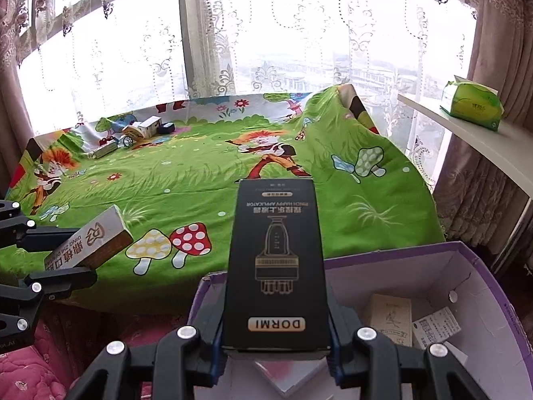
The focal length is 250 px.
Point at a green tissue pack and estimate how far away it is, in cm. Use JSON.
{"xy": [469, 101], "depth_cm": 35.2}
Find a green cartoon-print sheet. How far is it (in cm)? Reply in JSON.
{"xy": [172, 186], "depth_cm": 38.0}
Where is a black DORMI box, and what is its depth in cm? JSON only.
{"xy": [275, 309], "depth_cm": 8.4}
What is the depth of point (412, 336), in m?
0.236
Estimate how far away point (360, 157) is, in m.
0.383
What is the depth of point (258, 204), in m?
0.114
